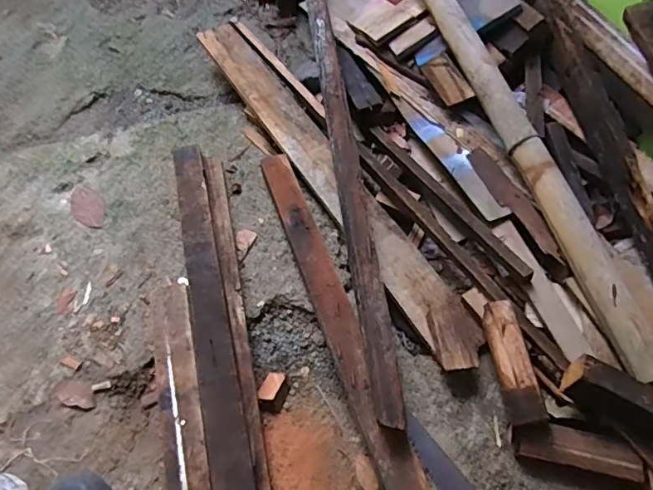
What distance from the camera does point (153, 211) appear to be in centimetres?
109.5

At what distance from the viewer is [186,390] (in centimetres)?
78.5

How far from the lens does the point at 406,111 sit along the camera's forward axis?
3.830 ft

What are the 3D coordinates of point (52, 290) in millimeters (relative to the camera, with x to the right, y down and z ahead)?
(-530, 88, 989)

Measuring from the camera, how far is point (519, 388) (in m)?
0.79

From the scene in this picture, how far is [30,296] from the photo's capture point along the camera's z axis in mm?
985

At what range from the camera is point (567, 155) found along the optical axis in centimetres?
98.0

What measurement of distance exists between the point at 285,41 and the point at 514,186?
82.3 centimetres

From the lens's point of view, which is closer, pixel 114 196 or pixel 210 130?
pixel 114 196

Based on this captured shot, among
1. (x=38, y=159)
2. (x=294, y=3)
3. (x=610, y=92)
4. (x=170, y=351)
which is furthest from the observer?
(x=294, y=3)

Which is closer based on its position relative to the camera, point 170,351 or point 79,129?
point 170,351

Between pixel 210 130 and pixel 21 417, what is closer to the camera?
pixel 21 417

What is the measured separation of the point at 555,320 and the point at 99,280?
0.85m

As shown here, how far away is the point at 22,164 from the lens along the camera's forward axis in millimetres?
1182

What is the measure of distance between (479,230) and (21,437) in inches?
34.29

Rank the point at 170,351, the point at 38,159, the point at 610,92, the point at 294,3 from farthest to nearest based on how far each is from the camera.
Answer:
the point at 294,3 → the point at 38,159 → the point at 610,92 → the point at 170,351

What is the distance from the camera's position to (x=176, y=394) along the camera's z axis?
0.78m

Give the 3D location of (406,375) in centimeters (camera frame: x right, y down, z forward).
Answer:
(13.9, 22.6, 87.8)

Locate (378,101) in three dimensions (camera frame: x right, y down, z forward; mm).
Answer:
(121, -332, 1180)

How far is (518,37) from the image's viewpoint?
42.90 inches

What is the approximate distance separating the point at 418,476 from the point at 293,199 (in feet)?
1.91

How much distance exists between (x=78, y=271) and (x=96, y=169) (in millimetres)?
281

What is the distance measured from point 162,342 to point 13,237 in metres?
0.48
